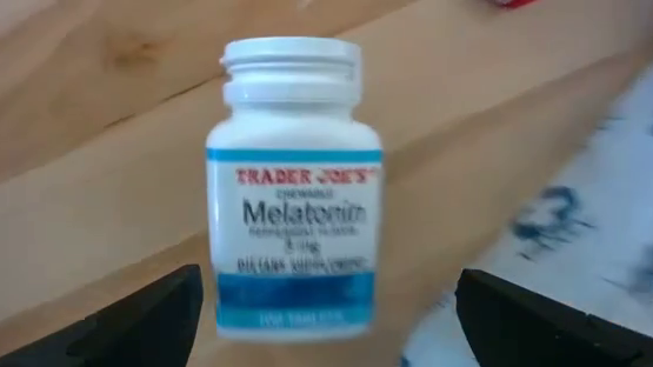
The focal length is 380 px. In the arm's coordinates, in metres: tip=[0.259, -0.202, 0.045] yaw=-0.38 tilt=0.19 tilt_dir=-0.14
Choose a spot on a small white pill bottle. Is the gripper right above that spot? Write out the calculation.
Small white pill bottle: at (294, 187)
Spot straight below the gripper: (329, 280)
Gap right in the picture ~ -0.009 m
Gap up in the picture ~ 0.028 m
Picture right, in the arm's axes = (cos(yaw), sin(yaw)) = (cos(-0.38), sin(-0.38)) = (0.929, -0.371)
Picture up, in the arm's axes = (-sin(yaw), cos(yaw)) = (0.371, 0.929)
Move = gap right * picture right + gap up * picture up = -0.009 * (0.929, -0.371) + 0.028 * (0.371, 0.929) = (0.002, 0.029) m
Goal = tip + move = (0.259, -0.202) + (0.002, 0.029) = (0.261, -0.173) m
Distance to move = sqrt(0.002**2 + 0.029**2) = 0.029 m
Lined up (within 0.02 m)? 0.029 >= 0.02, so no
